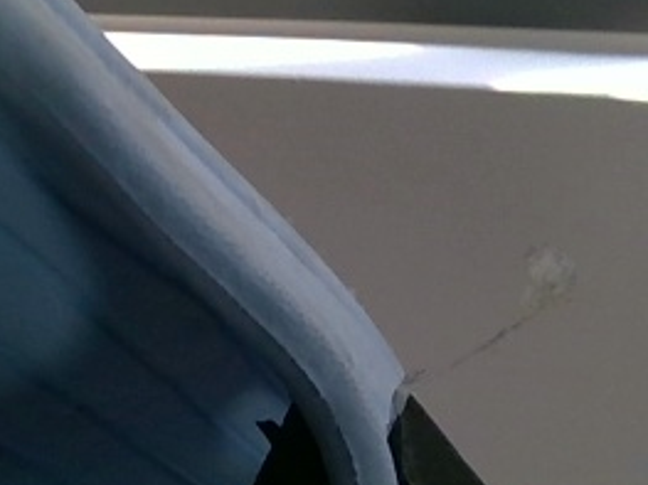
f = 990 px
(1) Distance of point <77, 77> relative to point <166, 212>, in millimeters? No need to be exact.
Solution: 12
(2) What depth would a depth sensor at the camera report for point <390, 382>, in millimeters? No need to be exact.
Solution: 88
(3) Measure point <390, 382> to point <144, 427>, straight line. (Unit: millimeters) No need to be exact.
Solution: 27
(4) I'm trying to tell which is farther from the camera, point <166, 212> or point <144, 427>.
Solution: point <144, 427>
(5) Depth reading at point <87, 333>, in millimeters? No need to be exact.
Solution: 90
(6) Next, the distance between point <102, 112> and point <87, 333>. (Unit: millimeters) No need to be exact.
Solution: 28
